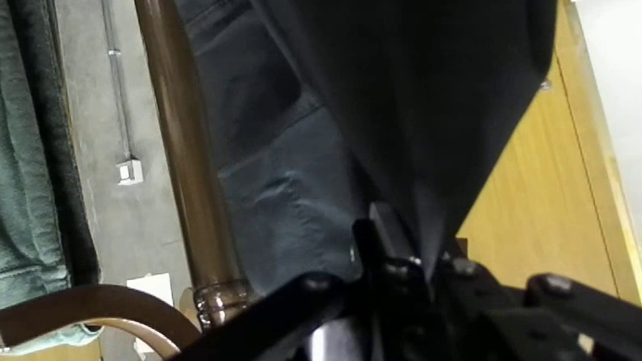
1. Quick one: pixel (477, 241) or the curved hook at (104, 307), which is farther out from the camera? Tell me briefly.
For the curved hook at (104, 307) versus pixel (477, 241), the deeper object is pixel (477, 241).
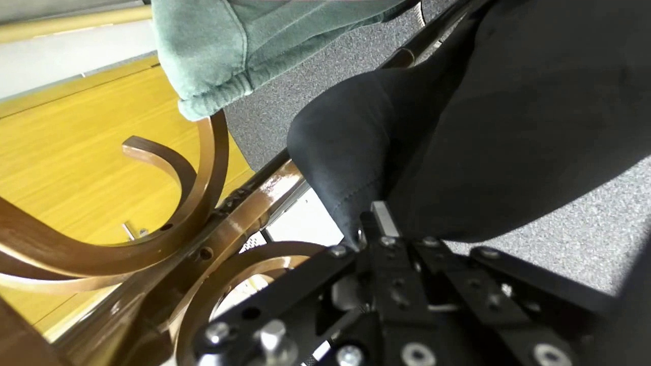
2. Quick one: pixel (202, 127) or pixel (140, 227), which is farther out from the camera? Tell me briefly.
For pixel (140, 227) versus pixel (202, 127), the deeper object is pixel (140, 227).
